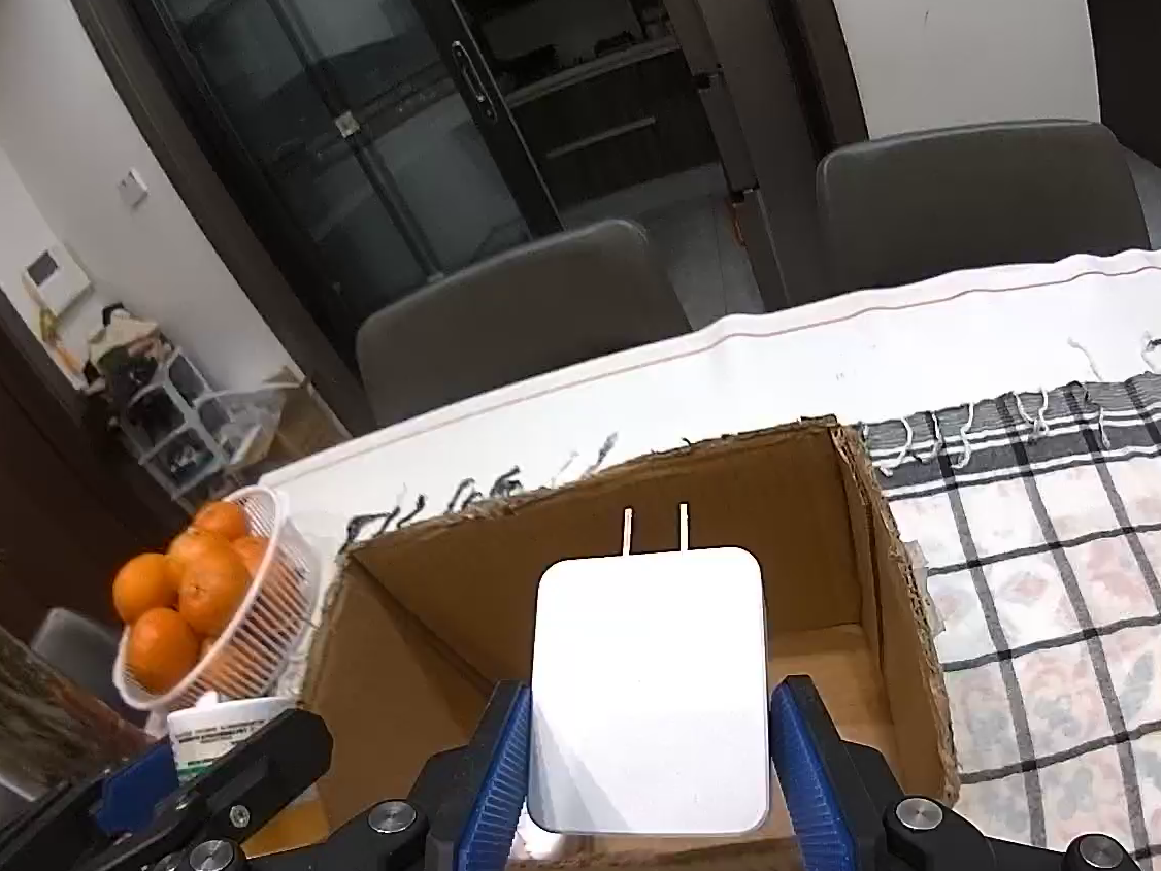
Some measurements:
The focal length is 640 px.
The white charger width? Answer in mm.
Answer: 43
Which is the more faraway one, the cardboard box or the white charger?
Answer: cardboard box
